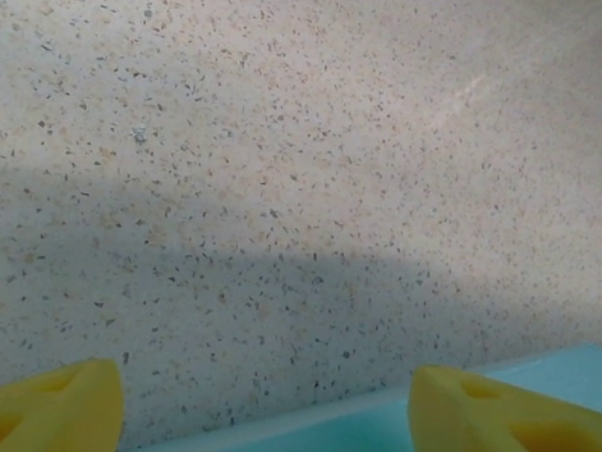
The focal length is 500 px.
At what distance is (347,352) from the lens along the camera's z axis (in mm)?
239

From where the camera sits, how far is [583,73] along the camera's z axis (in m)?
0.55

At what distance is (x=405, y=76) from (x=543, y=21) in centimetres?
29.2

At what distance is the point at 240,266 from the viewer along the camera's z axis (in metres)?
0.22

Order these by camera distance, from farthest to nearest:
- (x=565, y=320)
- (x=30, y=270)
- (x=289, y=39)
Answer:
1. (x=565, y=320)
2. (x=289, y=39)
3. (x=30, y=270)

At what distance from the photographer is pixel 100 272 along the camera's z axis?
0.18 m

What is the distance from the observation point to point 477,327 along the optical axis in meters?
0.30

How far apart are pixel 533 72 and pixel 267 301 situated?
39.1 cm

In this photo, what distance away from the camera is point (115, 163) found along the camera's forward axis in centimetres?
20.2

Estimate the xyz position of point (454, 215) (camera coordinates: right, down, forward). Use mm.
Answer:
(97, -7, 327)

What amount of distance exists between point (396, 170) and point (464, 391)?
23.7cm

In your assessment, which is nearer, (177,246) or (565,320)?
(177,246)

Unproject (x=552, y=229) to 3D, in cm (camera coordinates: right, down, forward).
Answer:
(19.0, 0.2, 39.4)

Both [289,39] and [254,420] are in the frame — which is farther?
[289,39]

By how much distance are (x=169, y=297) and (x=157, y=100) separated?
0.09 m

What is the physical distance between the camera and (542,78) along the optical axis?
19.20 inches

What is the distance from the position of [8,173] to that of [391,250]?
0.635ft

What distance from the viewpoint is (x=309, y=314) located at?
23.4cm

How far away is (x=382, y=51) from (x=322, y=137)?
107 millimetres

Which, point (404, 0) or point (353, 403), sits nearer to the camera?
point (353, 403)

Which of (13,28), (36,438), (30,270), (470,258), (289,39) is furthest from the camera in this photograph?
(470,258)

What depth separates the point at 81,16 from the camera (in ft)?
0.71

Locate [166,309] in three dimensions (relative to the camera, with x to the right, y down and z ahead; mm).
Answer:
(-53, 33, 194)
